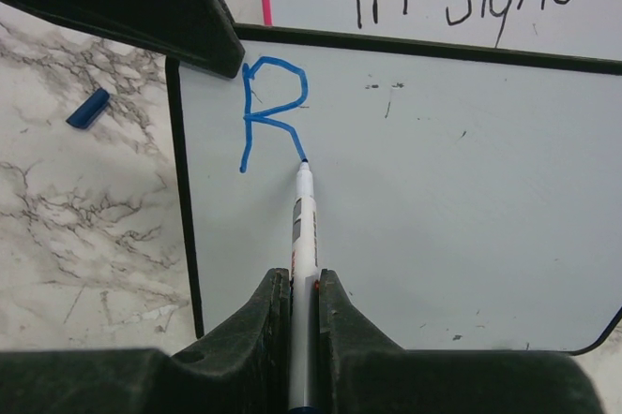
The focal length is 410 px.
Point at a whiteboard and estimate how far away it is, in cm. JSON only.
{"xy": [513, 177], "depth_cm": 21.6}
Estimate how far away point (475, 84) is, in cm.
18.6
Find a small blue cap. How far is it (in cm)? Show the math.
Location: (83, 117)
Edge pixels: (74, 126), (108, 92)
Apparent size = sqrt((108 - 74)**2 + (126 - 92)**2) = 48 px
Physical size ~ 4.1 cm
Distance = focal length * physical size / apparent size = 410 * 4.1 / 48 = 35.0 cm
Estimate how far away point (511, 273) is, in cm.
25.8
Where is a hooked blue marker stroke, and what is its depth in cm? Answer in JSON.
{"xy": [259, 117], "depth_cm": 18.9}
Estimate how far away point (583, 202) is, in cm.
22.8
